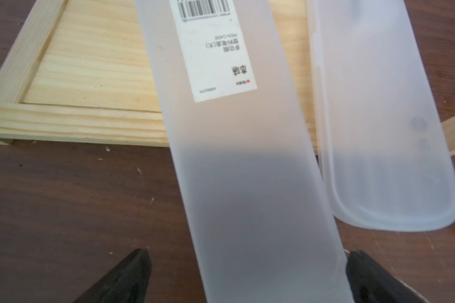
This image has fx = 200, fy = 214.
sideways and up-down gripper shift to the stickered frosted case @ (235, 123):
left by 0.3 inches, up by 1.9 inches
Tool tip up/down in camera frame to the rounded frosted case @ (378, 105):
up
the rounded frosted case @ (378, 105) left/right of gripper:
right
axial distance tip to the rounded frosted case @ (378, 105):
2.4 inches
